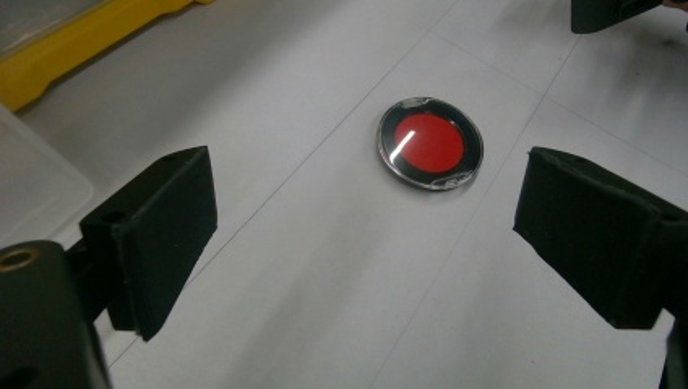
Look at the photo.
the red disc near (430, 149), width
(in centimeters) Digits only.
4.0
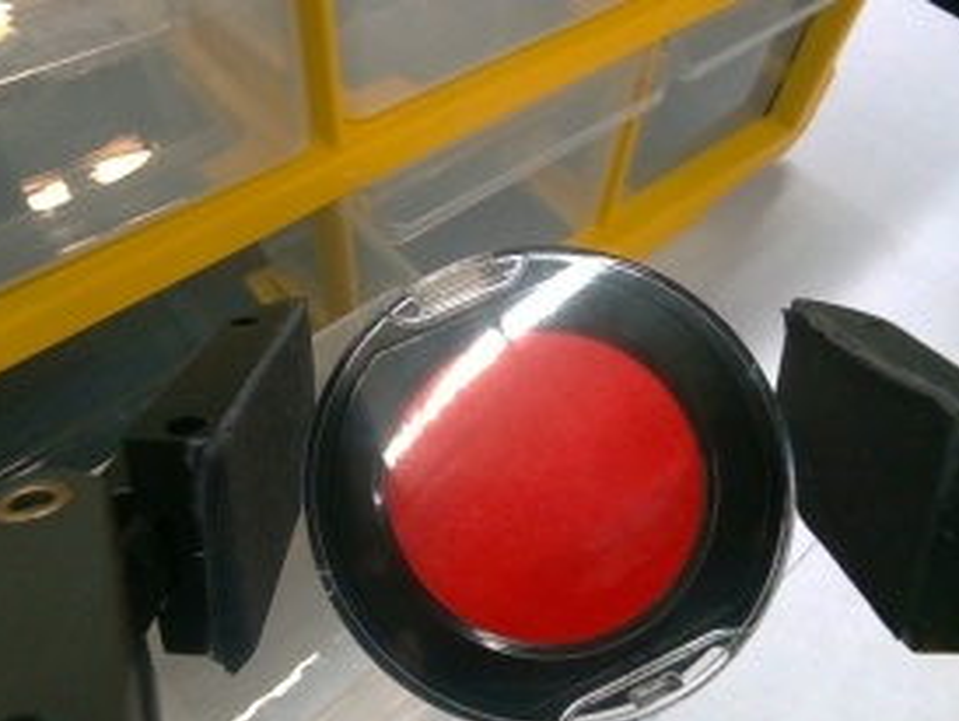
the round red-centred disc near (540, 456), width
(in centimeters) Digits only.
3.6
